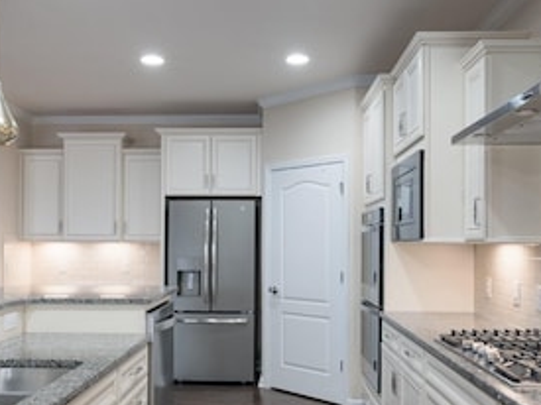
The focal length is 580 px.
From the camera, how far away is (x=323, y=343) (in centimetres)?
485

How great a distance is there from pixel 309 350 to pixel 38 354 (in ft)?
9.93

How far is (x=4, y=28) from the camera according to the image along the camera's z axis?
150 inches

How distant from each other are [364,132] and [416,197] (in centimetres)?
154

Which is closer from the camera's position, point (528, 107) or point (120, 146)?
point (528, 107)

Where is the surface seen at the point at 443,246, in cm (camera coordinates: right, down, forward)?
(115, 31, 389)

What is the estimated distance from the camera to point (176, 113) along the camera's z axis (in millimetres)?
6075

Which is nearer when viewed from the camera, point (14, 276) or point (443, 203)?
point (443, 203)

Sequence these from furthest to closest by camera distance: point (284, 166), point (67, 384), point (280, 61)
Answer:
point (284, 166) → point (280, 61) → point (67, 384)

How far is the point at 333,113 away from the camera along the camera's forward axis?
496 cm

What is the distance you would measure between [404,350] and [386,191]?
1225 millimetres

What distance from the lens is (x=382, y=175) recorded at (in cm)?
402

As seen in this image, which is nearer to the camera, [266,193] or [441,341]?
[441,341]

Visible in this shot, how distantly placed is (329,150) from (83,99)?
240 cm

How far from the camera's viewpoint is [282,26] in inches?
148

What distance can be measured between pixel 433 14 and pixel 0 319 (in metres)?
2.91

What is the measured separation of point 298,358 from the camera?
5.05 meters

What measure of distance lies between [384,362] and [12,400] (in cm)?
240

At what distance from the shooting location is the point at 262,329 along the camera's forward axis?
549 cm

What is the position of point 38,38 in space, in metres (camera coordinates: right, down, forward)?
(-1.55, -1.07, 3.96)

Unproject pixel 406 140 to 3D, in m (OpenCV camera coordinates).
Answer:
(0.79, -0.35, 3.49)

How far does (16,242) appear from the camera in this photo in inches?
230

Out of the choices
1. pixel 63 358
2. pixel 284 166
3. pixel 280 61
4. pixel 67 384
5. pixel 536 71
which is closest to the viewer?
pixel 67 384
